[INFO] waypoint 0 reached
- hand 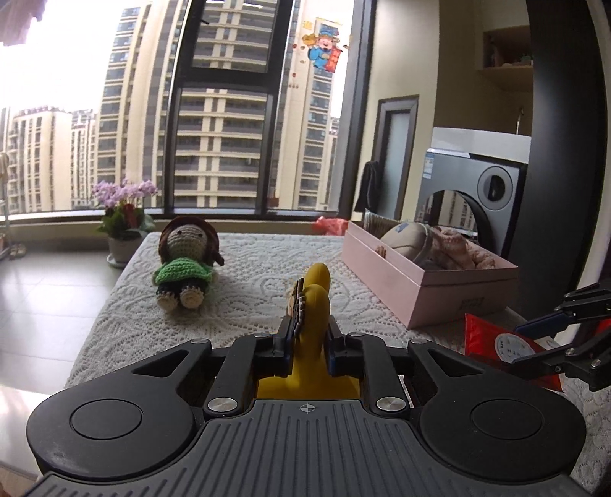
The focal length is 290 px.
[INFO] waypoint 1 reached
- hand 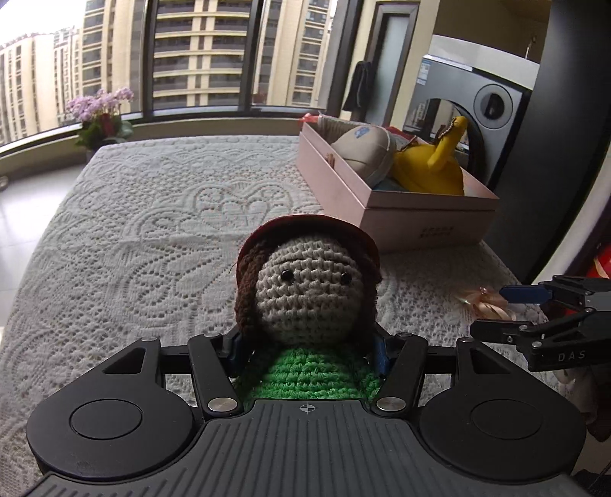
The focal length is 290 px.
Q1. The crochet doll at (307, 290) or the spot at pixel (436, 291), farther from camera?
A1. The spot at pixel (436, 291) sits farther back.

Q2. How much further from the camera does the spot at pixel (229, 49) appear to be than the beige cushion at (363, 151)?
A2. Approximately 118.5 centimetres.

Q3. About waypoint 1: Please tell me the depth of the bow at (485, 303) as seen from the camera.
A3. Somewhere near 22.6 centimetres.

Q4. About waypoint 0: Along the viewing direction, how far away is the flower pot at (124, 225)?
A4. Close to 141.3 centimetres.

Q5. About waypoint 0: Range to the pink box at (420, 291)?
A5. 27.6 centimetres.

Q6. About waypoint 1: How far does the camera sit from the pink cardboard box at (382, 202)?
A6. It's roughly 23.3 centimetres from the lens.

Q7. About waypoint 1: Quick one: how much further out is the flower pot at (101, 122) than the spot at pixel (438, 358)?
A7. It's 107.4 centimetres deeper.

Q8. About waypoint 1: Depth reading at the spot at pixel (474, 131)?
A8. The spot at pixel (474, 131) sits about 88.6 centimetres away.

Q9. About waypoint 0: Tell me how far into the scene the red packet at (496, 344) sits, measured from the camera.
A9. Its depth is about 17.3 centimetres.

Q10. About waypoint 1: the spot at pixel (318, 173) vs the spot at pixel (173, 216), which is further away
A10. the spot at pixel (318, 173)

